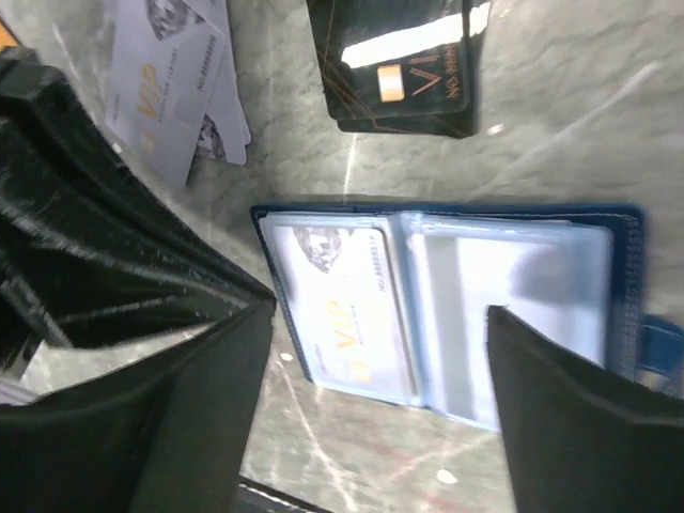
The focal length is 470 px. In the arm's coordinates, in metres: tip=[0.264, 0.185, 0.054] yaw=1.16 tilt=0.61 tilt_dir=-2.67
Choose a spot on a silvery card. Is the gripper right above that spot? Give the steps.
Silvery card: at (170, 47)
Going straight down, the gripper lands at: (422, 265)
Offset right in the picture ≈ -0.118 m
Offset up in the picture ≈ 0.072 m
Picture right, in the arm's axes = (cos(yaw), sin(yaw)) = (cos(1.16), sin(1.16)) = (0.399, 0.917)
Picture up, in the arm's axes = (-sin(yaw), cos(yaw)) = (-0.917, 0.399)
Move = offset right · picture right + offset up · picture up = -0.118 · (0.399, 0.917) + 0.072 · (-0.917, 0.399) = (-0.113, -0.079) m
Goal = tip + move = (0.264, 0.185) + (-0.113, -0.079) = (0.151, 0.106) m
Distance to move = √((-0.113)² + (-0.079)²) = 0.138 m
Lined up (within 0.02 m)? 0.138 ≥ 0.02, so no
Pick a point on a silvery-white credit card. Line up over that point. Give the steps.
Silvery-white credit card: at (330, 255)
Going straight down, the gripper lands at: (422, 265)
Offset right in the picture ≈ -0.041 m
Offset up in the picture ≈ -0.005 m (as if seen from straight overhead; perspective puts the point's pixel above the landing spot)
Picture right, in the arm's axes = (cos(yaw), sin(yaw)) = (cos(1.16), sin(1.16)) = (0.399, 0.917)
Picture up, in the arm's axes = (-sin(yaw), cos(yaw)) = (-0.917, 0.399)
Move = offset right · picture right + offset up · picture up = -0.041 · (0.399, 0.917) + (-0.005) · (-0.917, 0.399) = (-0.012, -0.040) m
Goal = tip + move = (0.264, 0.185) + (-0.012, -0.040) = (0.252, 0.145) m
Distance to move = √((-0.012)² + (-0.040)²) = 0.042 m
Lined up before the move (within 0.02 m)? 0.042 ≥ 0.02, so no
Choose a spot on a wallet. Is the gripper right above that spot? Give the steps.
Wallet: at (384, 312)
Going straight down, the gripper lands at: (422, 265)
Offset right in the picture ≈ -0.017 m
Offset up in the picture ≈ -0.027 m
Picture right, in the arm's axes = (cos(yaw), sin(yaw)) = (cos(1.16), sin(1.16)) = (0.399, 0.917)
Picture up, in the arm's axes = (-sin(yaw), cos(yaw)) = (-0.917, 0.399)
Move = offset right · picture right + offset up · picture up = -0.017 · (0.399, 0.917) + (-0.027) · (-0.917, 0.399) = (0.018, -0.026) m
Goal = tip + move = (0.264, 0.185) + (0.018, -0.026) = (0.282, 0.159) m
Distance to move = √(0.018² + (-0.026)²) = 0.032 m
Lined up (within 0.02 m)? 0.032 ≥ 0.02, so no
